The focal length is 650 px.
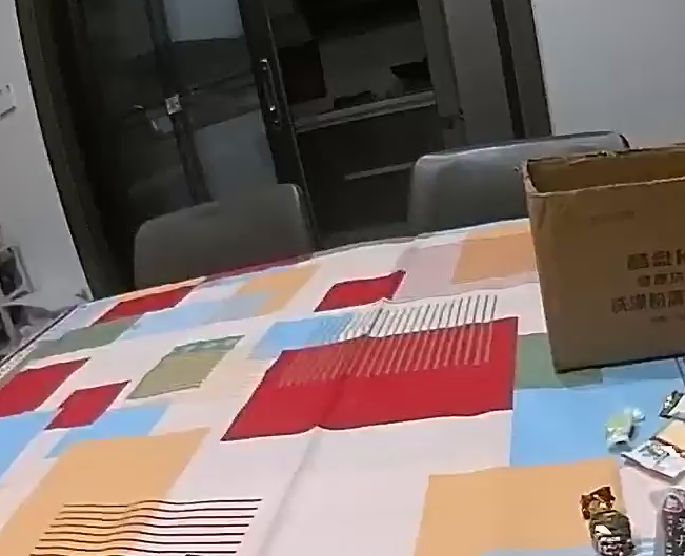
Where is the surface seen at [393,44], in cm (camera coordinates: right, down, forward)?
(25.7, -148.1, 392.0)

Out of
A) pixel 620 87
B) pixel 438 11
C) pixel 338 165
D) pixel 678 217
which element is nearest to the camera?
pixel 678 217

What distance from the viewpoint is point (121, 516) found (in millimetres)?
487

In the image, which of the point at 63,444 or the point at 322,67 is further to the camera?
the point at 322,67

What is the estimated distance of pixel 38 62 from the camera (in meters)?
1.942

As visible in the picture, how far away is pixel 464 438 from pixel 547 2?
1.398 metres

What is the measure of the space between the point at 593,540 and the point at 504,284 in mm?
437

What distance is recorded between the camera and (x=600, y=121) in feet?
5.147

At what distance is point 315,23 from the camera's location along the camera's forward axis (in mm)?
3996

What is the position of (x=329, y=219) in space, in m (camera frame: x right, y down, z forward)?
(-0.084, -0.360, 3.974)

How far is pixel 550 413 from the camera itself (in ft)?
1.488

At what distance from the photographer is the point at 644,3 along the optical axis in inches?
56.09

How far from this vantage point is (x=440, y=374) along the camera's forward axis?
1.847 feet

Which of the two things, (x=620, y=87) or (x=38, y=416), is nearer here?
(x=38, y=416)

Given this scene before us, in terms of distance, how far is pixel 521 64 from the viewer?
157.9 cm

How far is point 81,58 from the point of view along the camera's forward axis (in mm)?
2014

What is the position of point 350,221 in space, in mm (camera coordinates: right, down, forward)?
(45, -345, 3946)

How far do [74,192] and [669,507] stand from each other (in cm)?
213.8

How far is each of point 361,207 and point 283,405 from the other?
3.351 meters

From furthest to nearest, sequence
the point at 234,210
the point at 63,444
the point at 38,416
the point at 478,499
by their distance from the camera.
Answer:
the point at 234,210
the point at 38,416
the point at 63,444
the point at 478,499

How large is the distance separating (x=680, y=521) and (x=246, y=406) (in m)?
0.419

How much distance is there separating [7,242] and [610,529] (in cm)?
239.7

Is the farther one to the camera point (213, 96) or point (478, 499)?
point (213, 96)
